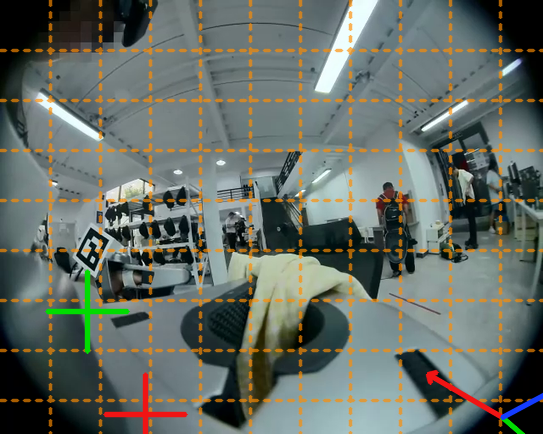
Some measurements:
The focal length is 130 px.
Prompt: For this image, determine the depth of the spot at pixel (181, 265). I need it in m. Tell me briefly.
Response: Depth: 1.78 metres.

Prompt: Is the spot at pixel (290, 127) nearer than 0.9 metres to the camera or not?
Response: No

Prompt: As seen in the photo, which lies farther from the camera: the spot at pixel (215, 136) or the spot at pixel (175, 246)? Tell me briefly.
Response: Farther: the spot at pixel (215, 136)

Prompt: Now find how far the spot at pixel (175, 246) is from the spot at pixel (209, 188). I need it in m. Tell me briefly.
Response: My estimate is 1.15 metres.

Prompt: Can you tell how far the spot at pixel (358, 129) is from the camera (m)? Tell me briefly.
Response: The camera is 2.20 metres from the spot at pixel (358, 129).

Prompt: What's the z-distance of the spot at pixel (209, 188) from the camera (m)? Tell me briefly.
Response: It's roughly 2.20 metres from the lens.

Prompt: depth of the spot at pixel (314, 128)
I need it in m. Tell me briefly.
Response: Depth: 2.25 metres.

